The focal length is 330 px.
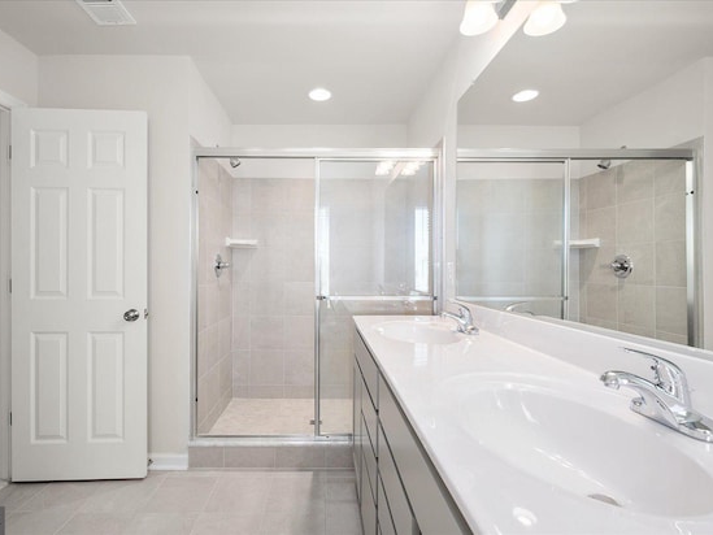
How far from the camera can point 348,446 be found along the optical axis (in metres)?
2.03

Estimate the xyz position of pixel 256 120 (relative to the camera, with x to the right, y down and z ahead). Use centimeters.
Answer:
(-89, -130, 282)

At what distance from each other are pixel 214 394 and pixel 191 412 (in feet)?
1.50

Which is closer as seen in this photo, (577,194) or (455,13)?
(577,194)

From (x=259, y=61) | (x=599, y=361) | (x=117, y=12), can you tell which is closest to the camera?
(x=599, y=361)

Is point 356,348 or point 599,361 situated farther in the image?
point 356,348

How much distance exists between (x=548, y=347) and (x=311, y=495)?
1.46m

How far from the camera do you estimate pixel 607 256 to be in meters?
0.95

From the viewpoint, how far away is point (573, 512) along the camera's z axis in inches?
15.6

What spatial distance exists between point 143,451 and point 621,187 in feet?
8.12

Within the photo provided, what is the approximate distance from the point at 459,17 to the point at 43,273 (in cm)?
266

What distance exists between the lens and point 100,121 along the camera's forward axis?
176 cm

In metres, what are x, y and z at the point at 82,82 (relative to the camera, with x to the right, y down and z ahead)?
(-1.69, -1.14, 1.88)

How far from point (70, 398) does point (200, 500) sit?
0.95 m

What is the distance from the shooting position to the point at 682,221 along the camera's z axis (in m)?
0.78

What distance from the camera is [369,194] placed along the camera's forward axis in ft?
7.28

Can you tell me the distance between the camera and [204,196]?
7.05ft

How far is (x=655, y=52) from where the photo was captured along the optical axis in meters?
0.85

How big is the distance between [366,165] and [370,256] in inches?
24.0

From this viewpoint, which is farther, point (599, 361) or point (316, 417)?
point (316, 417)

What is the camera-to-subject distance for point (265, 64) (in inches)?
81.5

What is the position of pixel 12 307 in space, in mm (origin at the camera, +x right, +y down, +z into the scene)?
(-1950, 223, 1705)

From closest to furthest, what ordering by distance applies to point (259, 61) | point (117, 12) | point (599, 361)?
point (599, 361) < point (117, 12) < point (259, 61)
